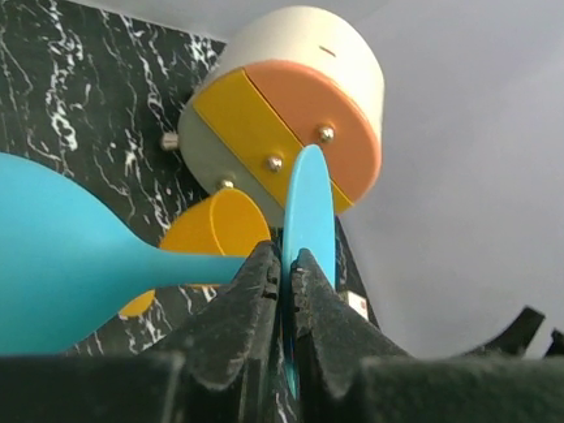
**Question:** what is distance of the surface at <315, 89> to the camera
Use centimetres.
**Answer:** 60.7 centimetres

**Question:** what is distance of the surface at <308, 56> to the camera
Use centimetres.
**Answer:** 61.5 centimetres

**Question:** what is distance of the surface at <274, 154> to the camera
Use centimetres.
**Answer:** 66.5 centimetres

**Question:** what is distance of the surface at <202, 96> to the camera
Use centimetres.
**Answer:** 63.7 centimetres

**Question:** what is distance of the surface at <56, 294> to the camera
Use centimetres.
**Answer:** 15.2 centimetres

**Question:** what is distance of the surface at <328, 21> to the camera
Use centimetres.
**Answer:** 69.5 centimetres

